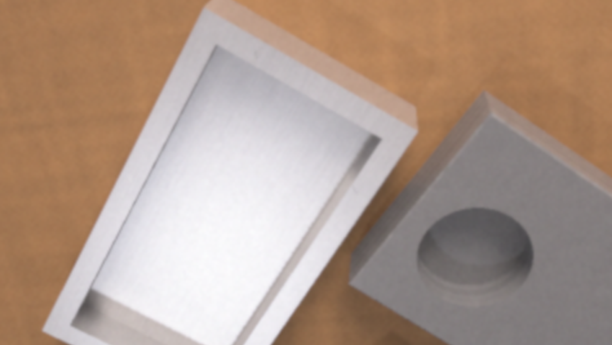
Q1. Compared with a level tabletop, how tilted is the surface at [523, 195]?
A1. 0°

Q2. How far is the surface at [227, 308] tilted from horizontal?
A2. 0°

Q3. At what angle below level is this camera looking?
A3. 64°

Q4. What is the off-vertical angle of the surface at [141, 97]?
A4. 90°

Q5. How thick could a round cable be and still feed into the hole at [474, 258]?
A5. 0.02 m

